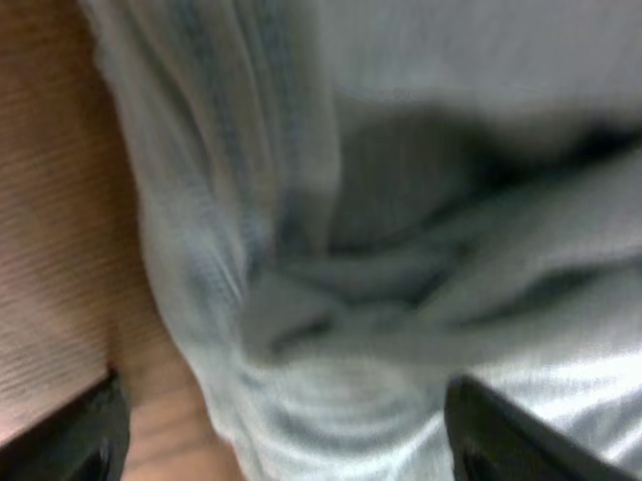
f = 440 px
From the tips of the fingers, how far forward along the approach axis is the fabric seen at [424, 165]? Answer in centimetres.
approximately 0.8 cm
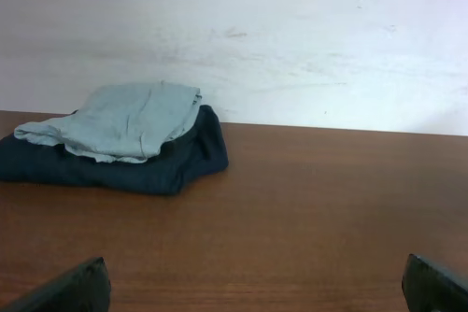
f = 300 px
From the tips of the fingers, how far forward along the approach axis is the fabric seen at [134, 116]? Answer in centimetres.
approximately 34.3 cm
